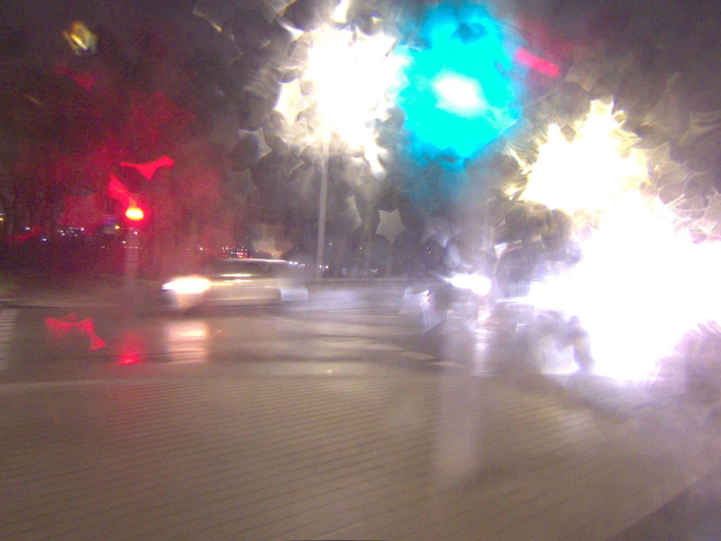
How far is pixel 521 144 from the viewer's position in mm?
3078

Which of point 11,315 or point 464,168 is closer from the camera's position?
point 464,168

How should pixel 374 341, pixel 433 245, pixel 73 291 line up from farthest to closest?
pixel 433 245, pixel 73 291, pixel 374 341

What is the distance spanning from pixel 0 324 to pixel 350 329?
6.34m

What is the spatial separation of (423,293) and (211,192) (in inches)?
406

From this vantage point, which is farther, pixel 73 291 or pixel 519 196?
pixel 519 196

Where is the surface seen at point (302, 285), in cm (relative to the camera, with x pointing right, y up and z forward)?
(-171, -43, 1295)

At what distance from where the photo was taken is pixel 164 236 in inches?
811

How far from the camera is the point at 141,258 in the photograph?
25605 millimetres

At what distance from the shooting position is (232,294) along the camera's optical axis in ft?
38.4

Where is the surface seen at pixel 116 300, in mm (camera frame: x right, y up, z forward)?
(-7413, -882, 13141)

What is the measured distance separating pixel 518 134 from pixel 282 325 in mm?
7161

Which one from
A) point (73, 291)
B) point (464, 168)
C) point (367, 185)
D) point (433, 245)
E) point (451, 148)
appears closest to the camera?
point (464, 168)

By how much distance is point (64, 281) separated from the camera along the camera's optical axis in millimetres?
16936

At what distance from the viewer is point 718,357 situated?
784 centimetres

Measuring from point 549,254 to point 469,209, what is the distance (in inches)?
1592

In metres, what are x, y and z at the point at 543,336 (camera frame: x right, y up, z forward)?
(3.72, -1.30, 9.19)

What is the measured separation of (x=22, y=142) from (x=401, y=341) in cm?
1365

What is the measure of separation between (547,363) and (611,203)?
38.5 meters

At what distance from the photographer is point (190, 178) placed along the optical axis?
19.4 m

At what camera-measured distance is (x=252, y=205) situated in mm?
20360

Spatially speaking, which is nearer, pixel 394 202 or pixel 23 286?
pixel 23 286

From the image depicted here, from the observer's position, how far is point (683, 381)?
6284 mm
